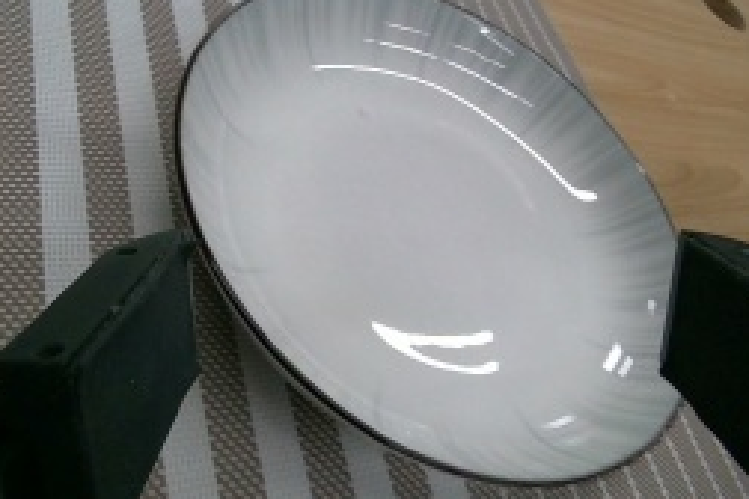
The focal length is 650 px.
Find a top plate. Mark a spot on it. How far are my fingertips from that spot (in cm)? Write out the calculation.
Where the fingertips would meet: at (429, 274), depth ~ 11.4 cm
Top plate: at (429, 218), depth ~ 22.6 cm
Forward = object depth - fingertip depth = 22.6 - 11.4 = 11.2 cm
Right of the fingertips ~ 0.9 cm
Down from the fingertips ~ -1.2 cm
Distance = sqrt(forward**2 + right**2 + down**2) = sqrt(11.2**2 + 0.9**2 + (-1.2)**2) = 11.3 cm
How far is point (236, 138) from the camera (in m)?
0.196
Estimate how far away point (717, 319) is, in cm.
8.6
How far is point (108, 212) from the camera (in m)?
0.177
